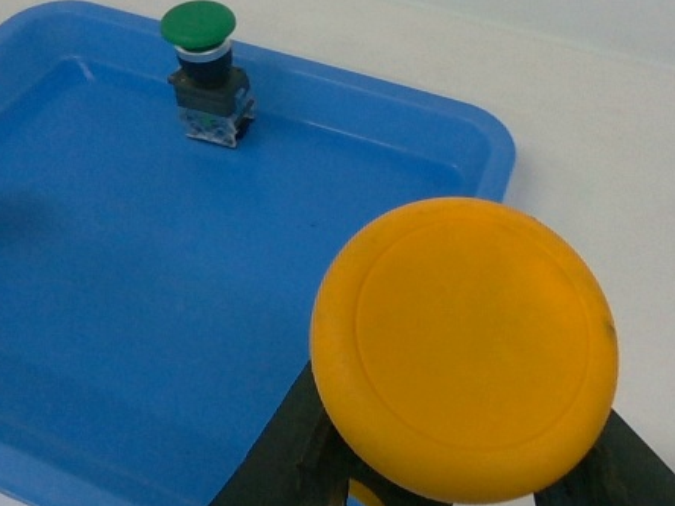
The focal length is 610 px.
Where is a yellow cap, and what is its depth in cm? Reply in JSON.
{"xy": [464, 347], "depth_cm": 7.1}
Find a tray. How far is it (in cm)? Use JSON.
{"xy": [96, 354], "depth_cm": 27.2}
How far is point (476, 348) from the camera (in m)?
0.071
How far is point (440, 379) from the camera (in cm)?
6.9
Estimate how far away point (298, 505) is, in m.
0.064
